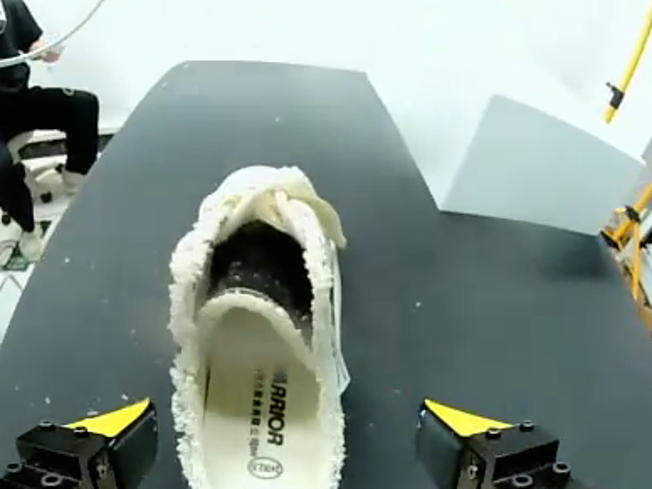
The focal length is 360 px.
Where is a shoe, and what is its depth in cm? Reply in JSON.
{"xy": [261, 377], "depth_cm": 19.1}
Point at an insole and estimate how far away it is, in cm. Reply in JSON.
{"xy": [264, 449], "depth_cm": 16.7}
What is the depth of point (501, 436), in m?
0.071
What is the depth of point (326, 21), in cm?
114.1
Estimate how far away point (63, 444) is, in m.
0.067
